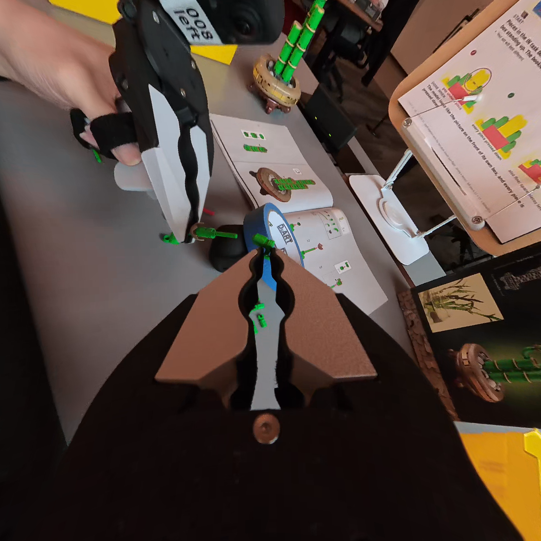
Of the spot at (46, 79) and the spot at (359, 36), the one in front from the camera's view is the spot at (46, 79).
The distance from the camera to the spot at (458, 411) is 30.6 cm.
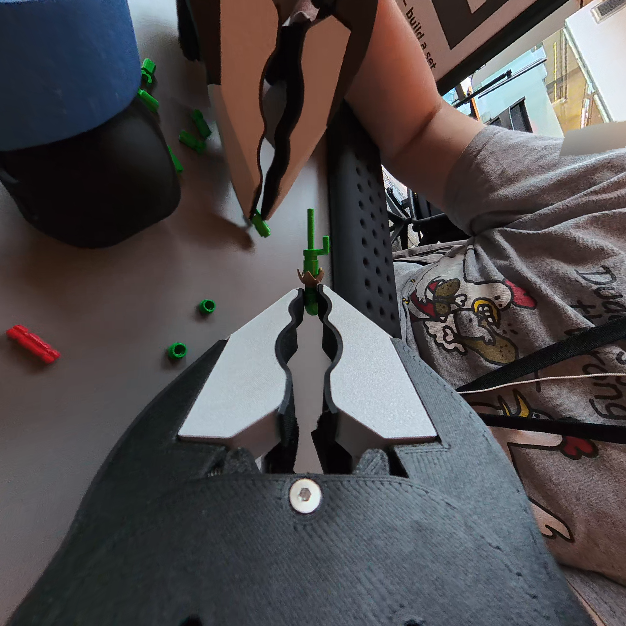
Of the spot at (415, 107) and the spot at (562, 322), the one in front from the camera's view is the spot at (562, 322).
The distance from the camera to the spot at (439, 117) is 31.2 cm.
